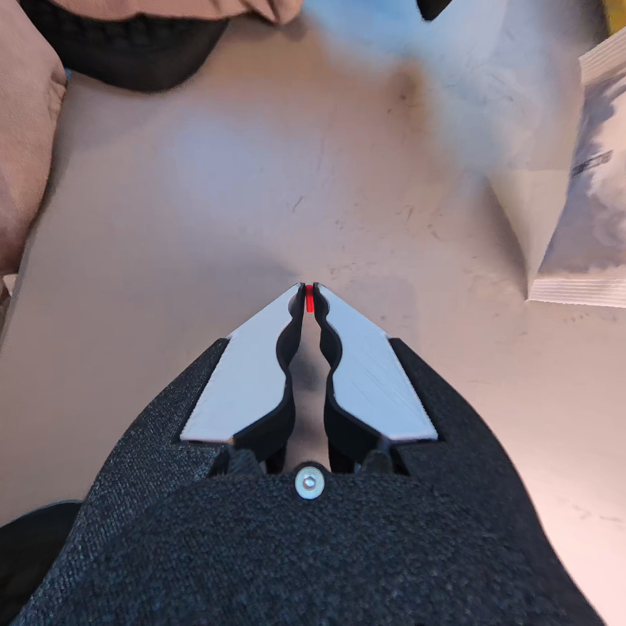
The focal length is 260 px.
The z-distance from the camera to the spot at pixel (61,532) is 134 millimeters.
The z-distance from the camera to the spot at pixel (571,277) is 146 millimeters.
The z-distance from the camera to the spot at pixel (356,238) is 177 millimeters.
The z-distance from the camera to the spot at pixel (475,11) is 210 millimeters.
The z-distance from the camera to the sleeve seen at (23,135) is 169 millimeters.
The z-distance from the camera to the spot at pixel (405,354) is 88 millimeters.
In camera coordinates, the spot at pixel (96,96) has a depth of 206 millimeters.
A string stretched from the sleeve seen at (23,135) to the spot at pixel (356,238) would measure 225 millimeters.
